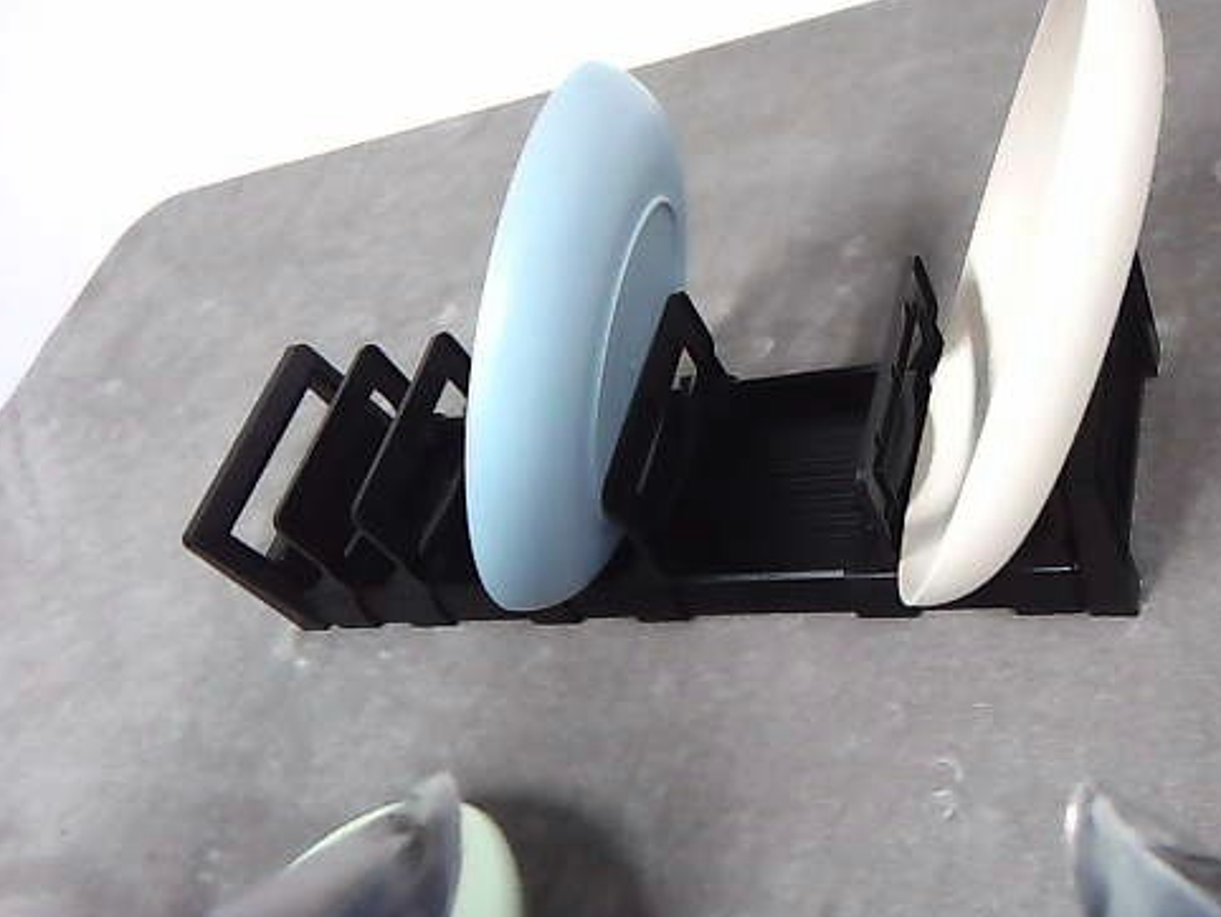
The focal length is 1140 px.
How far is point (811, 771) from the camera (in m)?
0.40
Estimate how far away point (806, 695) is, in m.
0.42
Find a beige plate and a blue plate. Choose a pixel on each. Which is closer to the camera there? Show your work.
Beige plate: pixel (1027, 297), depth ≈ 26.6 cm
Blue plate: pixel (576, 333), depth ≈ 33.9 cm
Comparison: 26.6 < 33.9
Answer: beige plate
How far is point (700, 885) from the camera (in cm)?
39.9
